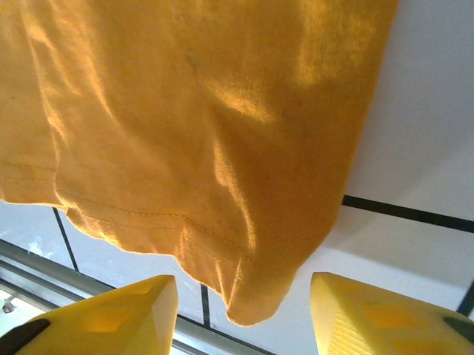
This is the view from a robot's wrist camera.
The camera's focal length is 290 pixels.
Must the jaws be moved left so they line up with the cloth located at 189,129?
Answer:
Yes.
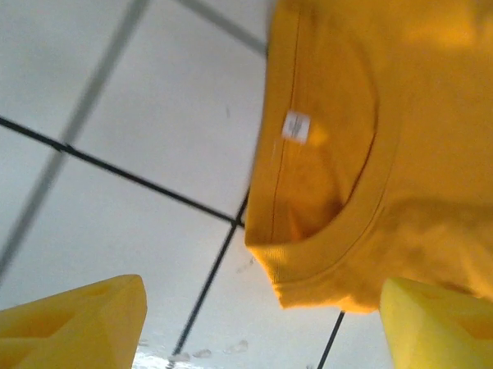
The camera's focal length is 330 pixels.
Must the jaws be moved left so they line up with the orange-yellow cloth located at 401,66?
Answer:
No.
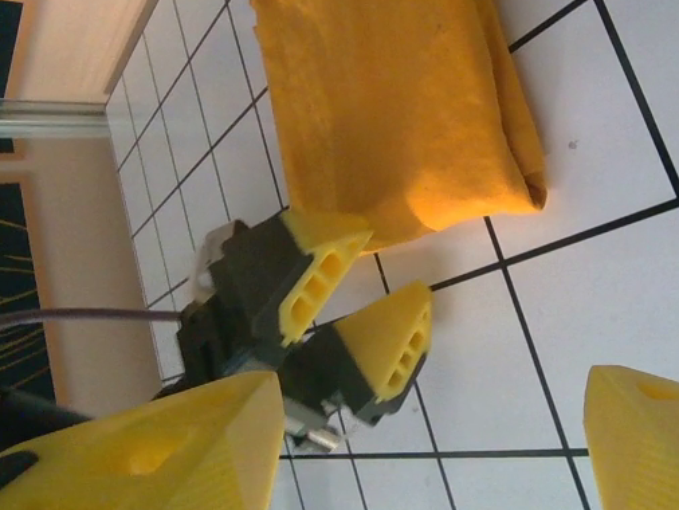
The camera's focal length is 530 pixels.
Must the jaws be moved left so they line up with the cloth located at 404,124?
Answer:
Yes.
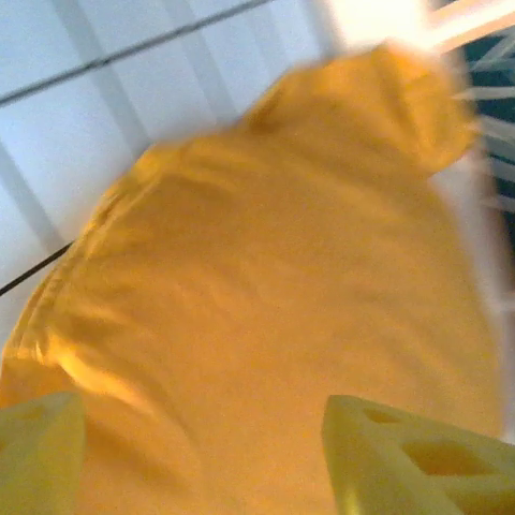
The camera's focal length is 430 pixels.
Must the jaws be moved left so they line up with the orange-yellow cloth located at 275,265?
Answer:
No.
